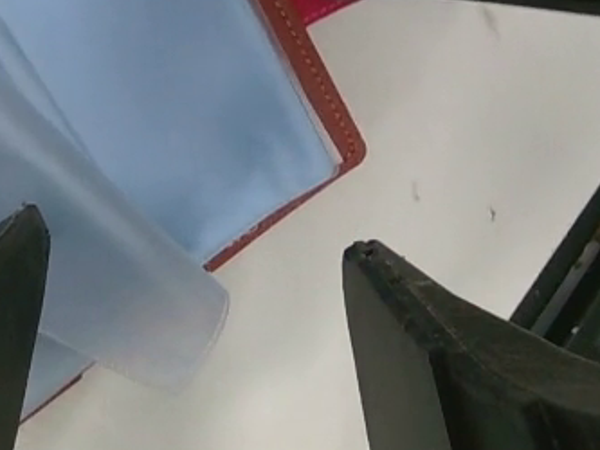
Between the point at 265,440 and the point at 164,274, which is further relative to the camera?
the point at 265,440

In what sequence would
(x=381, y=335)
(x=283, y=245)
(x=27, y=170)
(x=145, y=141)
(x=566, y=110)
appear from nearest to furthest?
(x=381, y=335)
(x=27, y=170)
(x=145, y=141)
(x=283, y=245)
(x=566, y=110)

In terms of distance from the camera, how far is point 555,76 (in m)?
0.255

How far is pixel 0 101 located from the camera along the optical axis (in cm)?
15.0

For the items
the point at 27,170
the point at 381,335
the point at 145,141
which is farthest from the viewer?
the point at 145,141

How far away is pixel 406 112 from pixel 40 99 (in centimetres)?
11.5

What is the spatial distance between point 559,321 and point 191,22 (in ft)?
0.635

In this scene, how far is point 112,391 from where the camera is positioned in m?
0.194

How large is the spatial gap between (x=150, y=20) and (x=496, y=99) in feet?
0.418

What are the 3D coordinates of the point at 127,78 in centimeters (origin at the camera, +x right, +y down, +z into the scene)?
(-4.2, -3.6, 16.8)

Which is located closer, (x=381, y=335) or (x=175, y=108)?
(x=381, y=335)

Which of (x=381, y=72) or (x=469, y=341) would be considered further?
(x=381, y=72)

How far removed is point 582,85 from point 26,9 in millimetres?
198

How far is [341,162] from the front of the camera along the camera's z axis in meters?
0.205

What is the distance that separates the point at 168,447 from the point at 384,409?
10.3cm

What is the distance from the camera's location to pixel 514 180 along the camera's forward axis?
25.5cm

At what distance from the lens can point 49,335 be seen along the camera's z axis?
6.55 inches

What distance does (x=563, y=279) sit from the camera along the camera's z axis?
28.4 centimetres

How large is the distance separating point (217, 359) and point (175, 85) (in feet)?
0.269

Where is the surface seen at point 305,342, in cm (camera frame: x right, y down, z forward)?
(0.1, 3.6, 22.3)

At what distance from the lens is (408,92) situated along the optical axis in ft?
0.732

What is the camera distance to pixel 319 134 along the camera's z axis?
199 millimetres

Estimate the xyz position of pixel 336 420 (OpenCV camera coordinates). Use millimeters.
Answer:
(11, 63, 237)
